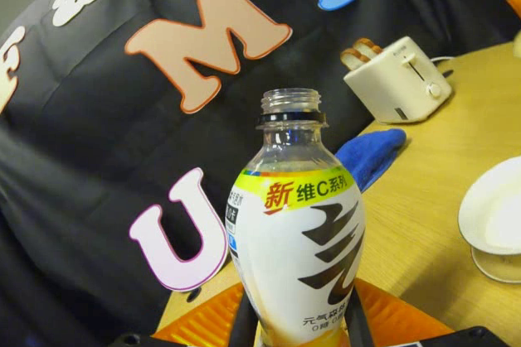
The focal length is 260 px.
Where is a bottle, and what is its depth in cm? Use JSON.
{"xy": [294, 202], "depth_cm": 8.6}
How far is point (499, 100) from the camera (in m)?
0.329
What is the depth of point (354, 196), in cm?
9.7
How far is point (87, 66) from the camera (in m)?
0.502
